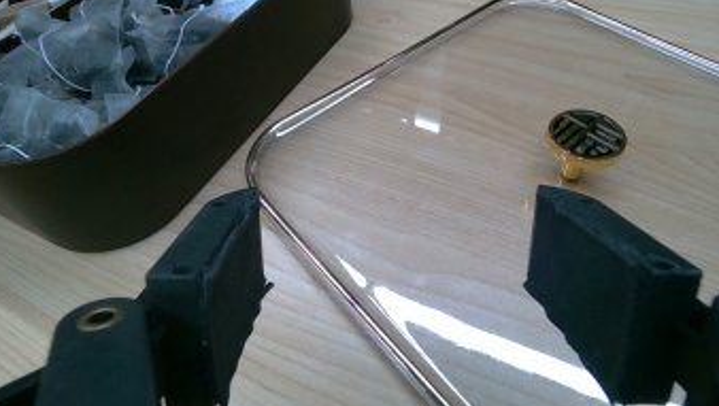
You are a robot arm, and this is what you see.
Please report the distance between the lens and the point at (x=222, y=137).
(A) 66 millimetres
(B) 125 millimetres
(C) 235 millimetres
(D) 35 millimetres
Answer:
C
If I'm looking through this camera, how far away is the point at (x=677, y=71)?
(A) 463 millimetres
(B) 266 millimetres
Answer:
B
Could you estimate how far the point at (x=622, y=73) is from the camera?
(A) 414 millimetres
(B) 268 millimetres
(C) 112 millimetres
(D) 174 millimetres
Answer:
B
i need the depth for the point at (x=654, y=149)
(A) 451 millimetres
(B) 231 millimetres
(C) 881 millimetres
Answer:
B
